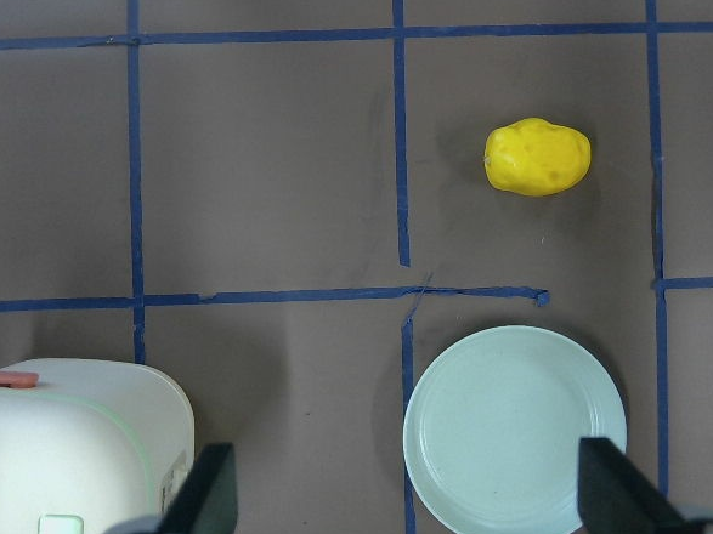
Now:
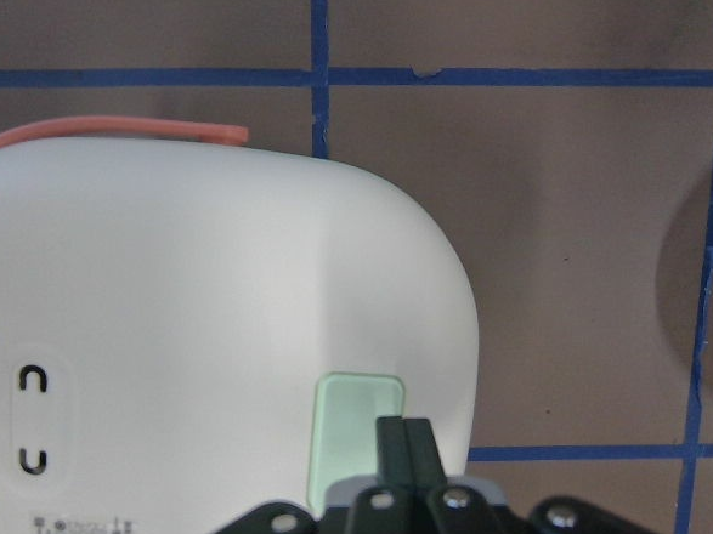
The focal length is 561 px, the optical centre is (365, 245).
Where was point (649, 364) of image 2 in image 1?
[373, 486]
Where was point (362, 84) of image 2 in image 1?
[166, 304]
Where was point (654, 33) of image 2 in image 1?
[352, 266]
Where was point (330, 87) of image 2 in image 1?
[145, 308]
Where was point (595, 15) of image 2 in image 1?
[313, 256]
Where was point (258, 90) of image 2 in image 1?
[98, 311]
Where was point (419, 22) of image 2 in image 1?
[201, 265]
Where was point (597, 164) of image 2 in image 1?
[323, 350]
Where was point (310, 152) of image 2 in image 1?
[133, 349]
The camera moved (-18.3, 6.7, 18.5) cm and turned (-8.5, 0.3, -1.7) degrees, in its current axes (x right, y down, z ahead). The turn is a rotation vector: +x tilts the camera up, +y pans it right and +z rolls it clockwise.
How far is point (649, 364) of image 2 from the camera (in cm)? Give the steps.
Same point in image 1: (373, 486)
Lens distortion: small
Corrected for the turn = (373, 486) rotated by (8.5, -0.3, 1.7) degrees = (364, 393)
Disparity in x = 364 - 649 = -285 px
Pixels from centre = 364 - 365 = -1 px
Depth = (focal length × move right - pixels from centre × move ahead) / disparity = (561 × (-18.3) - (-1) × 18.5) / (-285) = (-10266.3 - (-18.5)) / (-285) = -10247.8 / (-285) = 36.0 cm
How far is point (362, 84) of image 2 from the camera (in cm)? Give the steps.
Same point in image 1: (166, 304)
Lens distortion: small
Corrected for the turn = (166, 304) rotated by (8.5, -0.3, 1.7) degrees = (163, 215)
Disparity in x = 163 - 362 = -199 px
Pixels from centre = 163 - 365 = -202 px
Depth = (focal length × move right - pixels from centre × move ahead) / disparity = (561 × (-18.3) - (-202) × 18.5) / (-199) = (-10266.3 - (-3737)) / (-199) = -6529.3 / (-199) = 32.8 cm
